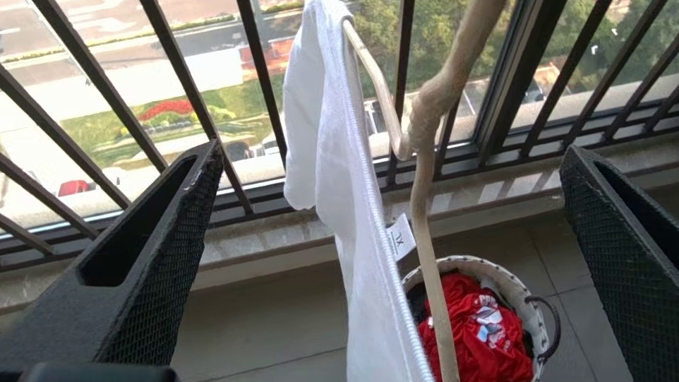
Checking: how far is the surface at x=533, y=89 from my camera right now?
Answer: 37.5 in
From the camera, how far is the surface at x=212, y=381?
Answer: 44.9 in
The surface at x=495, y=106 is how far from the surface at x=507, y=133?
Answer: 4.4 in
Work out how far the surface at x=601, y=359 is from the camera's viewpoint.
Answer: 45.7 in
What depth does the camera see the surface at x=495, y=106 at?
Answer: 38.0 in
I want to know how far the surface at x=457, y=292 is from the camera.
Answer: 40.2 in
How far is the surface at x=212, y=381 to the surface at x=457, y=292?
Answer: 24.7 in
